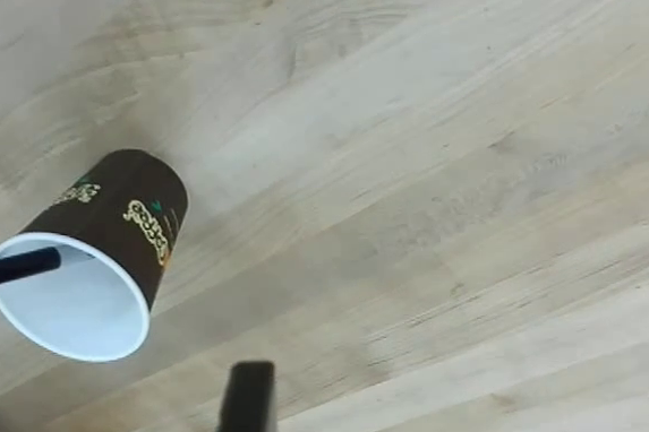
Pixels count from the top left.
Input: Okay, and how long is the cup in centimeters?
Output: 12.4
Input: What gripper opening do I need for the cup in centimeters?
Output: 7.9
